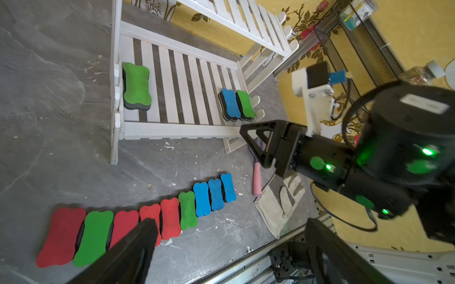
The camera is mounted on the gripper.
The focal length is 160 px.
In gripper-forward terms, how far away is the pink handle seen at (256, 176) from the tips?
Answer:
33.9 centimetres along the approach axis.
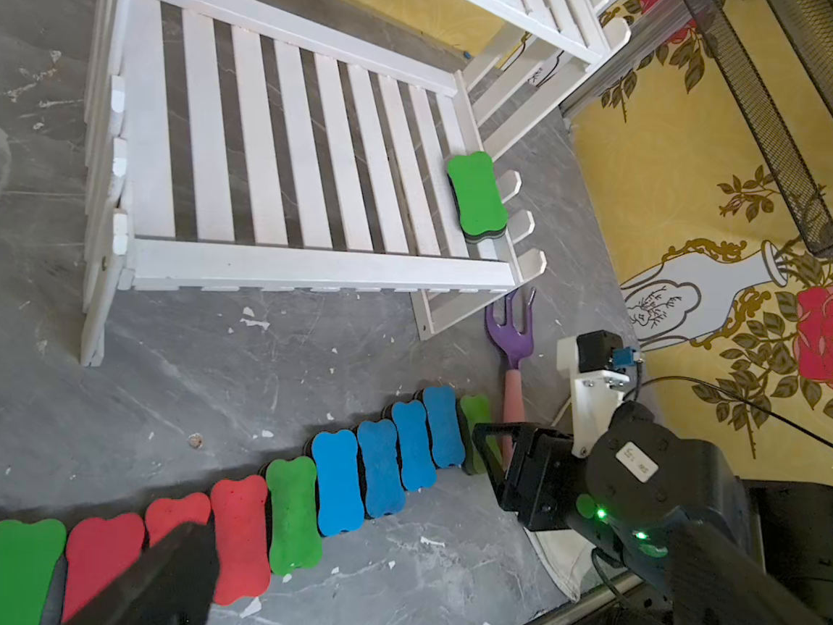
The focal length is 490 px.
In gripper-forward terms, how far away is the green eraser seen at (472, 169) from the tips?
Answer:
34.9 centimetres along the approach axis.
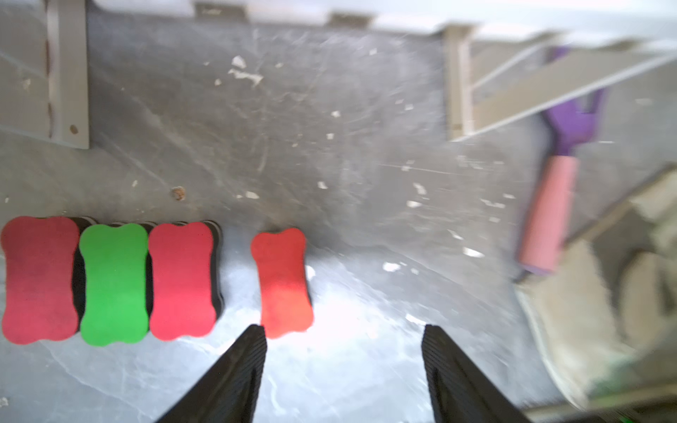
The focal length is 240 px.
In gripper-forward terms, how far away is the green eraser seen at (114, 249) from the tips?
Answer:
6.1 centimetres along the approach axis.
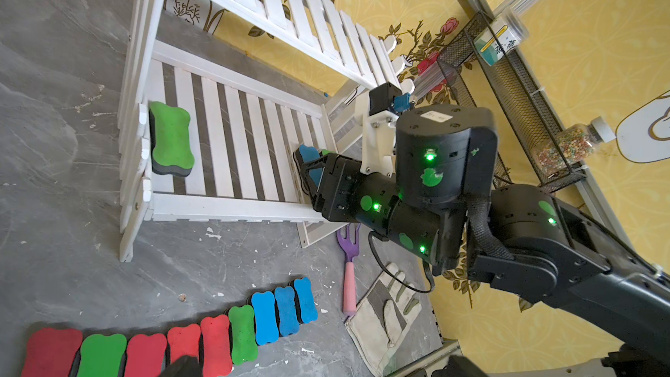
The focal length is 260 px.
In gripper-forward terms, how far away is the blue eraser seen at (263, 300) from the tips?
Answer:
25.0 centimetres along the approach axis.
